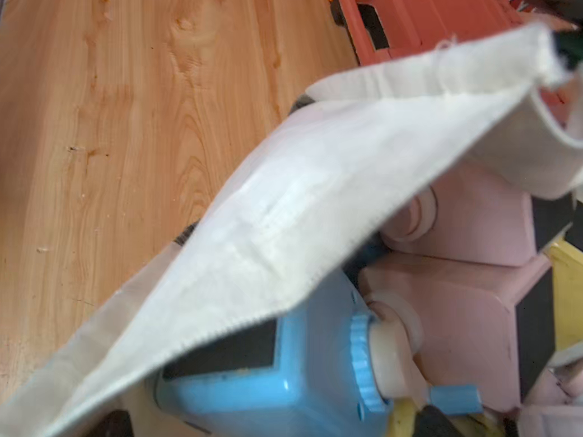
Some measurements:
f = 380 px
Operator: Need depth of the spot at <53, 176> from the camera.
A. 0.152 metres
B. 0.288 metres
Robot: B
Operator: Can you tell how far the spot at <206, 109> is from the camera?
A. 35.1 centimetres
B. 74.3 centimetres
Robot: A
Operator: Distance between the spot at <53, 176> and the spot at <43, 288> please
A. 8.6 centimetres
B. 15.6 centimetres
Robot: A
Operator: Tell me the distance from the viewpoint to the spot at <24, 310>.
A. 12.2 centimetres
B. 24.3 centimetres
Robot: B
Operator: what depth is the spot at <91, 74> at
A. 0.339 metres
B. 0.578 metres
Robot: A
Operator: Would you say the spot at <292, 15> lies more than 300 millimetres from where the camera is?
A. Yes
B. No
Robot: A
